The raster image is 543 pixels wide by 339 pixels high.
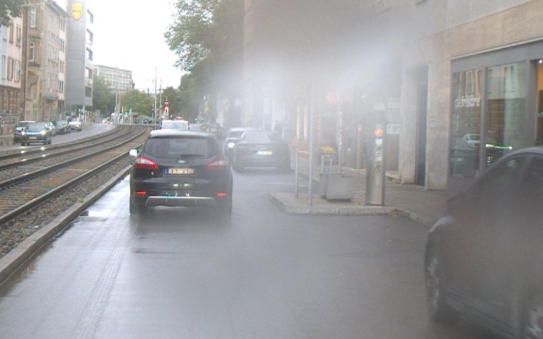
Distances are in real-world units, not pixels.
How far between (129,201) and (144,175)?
1.88 feet

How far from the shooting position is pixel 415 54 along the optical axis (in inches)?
1149

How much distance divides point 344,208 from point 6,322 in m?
12.2

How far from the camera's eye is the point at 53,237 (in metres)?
14.3

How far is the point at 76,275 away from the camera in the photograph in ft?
36.5

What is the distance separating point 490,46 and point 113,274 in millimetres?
13013

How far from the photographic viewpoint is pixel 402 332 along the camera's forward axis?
27.3ft

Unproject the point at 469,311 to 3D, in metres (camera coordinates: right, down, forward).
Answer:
(1.48, 1.02, 8.18)

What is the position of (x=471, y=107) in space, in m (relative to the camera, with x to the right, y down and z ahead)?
(4.63, -1.37, 25.08)

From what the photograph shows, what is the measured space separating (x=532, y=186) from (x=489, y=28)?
15.5m

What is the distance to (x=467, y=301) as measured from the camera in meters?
8.35

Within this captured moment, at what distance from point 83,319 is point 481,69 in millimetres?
15757

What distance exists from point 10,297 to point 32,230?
5.69m

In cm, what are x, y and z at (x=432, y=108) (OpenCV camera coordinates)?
(403, -147, 2712)

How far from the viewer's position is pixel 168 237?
51.0 feet

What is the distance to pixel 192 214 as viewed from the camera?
17752 mm

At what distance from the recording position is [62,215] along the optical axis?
57.9 ft

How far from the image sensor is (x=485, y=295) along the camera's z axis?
300 inches
